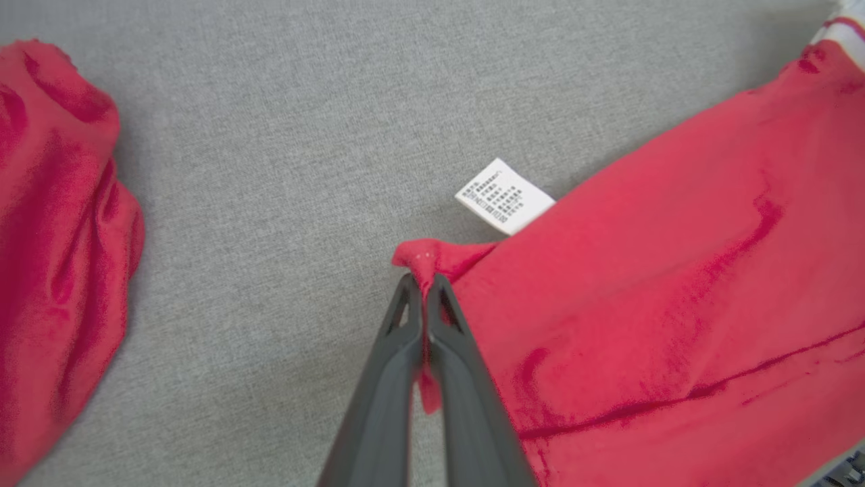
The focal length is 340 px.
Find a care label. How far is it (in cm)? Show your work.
Position in the image: (505, 200)
Opposite edges: (475, 177), (532, 220)
Apparent span = sqrt((532 - 475)^2 + (220 - 177)^2) = 71 px
Real span ≈ 2.8 cm
Distance from the camera = focal length * real span / apparent span = 340 * 2.8 / 71 = 13.4 cm
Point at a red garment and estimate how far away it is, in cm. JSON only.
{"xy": [70, 212], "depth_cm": 11.8}
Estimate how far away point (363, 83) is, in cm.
17.3
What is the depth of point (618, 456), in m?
0.14
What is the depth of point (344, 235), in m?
0.15
